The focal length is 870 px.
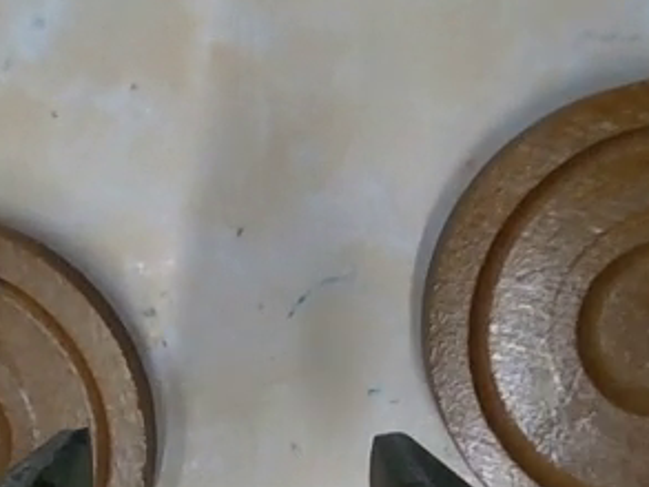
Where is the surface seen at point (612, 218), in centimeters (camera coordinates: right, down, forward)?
(6.3, -0.5, 19.9)

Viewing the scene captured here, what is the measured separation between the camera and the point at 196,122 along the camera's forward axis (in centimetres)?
20.3

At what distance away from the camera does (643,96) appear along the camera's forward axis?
19.5cm

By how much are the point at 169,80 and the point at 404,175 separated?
58 mm

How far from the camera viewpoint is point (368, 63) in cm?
20.3

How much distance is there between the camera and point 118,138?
20.2 cm

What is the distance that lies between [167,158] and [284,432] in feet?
0.235

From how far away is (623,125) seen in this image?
0.195 m

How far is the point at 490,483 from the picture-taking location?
0.667 ft

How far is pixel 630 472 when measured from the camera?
0.203 meters

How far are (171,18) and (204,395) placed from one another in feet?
0.290

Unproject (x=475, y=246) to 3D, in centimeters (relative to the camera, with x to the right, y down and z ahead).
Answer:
(3.3, 0.1, 19.9)

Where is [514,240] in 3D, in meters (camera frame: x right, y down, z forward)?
(0.042, 0.000, 0.199)

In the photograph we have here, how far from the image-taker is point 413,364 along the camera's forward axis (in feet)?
0.687

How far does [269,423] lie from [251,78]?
0.082m

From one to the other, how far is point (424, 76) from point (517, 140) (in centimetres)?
2.5

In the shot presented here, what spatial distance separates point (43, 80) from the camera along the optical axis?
0.657 feet

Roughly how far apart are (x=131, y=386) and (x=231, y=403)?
0.025m
